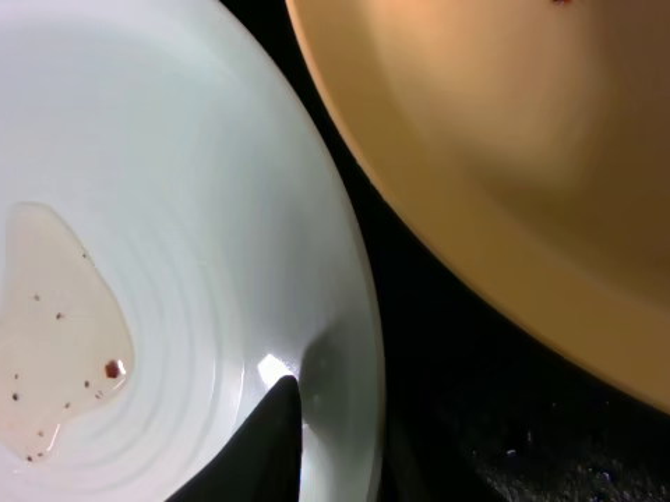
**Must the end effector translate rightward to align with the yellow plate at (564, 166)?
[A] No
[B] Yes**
[B]

